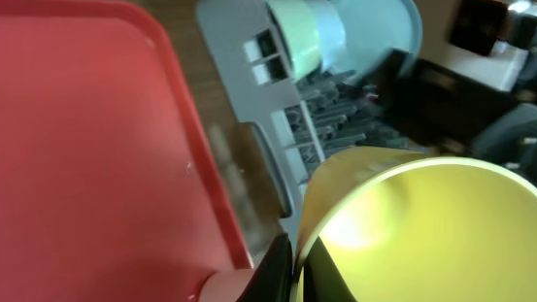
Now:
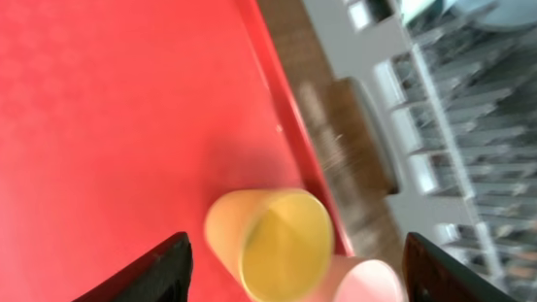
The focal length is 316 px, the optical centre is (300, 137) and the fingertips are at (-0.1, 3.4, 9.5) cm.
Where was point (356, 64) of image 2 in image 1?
[257, 112]
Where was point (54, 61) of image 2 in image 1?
out of view
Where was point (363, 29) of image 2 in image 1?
[263, 85]
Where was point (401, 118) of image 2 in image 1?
[291, 155]
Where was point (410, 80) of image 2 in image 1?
[297, 124]
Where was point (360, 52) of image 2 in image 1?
[260, 103]
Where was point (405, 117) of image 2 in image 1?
[294, 153]
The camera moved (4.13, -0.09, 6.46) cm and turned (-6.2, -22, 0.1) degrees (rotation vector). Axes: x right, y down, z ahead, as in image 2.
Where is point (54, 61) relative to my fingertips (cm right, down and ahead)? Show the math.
Same point in image 1: out of view, so can't triangulate
Depth: about 22.1 cm
Right of the camera: about -17.4 cm
Down from the camera: about -5.4 cm
Offset = (right, down, depth) - fingertips = (-17.4, -5.4, 22.1) - (-0.1, 3.4, 9.5) = (-17.3, -8.8, 12.6) cm
Would closing now pinch that exact spot? no
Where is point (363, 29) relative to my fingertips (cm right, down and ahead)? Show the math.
Same point in image 1: (263, 85)
Lens distortion: small
Without the rotation = (263, 85) rotated by (6.2, 22, -0.1) degrees = (387, 46)
Shift in x = 387 - 363 = 24 px
Pixels from centre = 387 - 300 = 87 px
Depth = (focal length * move right - pixels from centre * move ahead) / shift = (316 * 4.13 - 87 * 6.46) / 24 = (1305.08 - 562.02) / 24 = 743.06 / 24 = 31.0 cm
Right of the camera = (x - centre x) * depth / focal length = (363 - 300) * 31.0 / 316 = 6.2 cm
Down from the camera = (y - centre y) * depth / focal length = (29 - 137) * 31.0 / 316 = -10.6 cm
Offset = (right, down, depth) - fingertips = (6.2, -10.6, 31.0) - (-0.1, 3.4, 9.5) = (6.3, -14.0, 21.5) cm
Would closing now pinch that exact spot? no
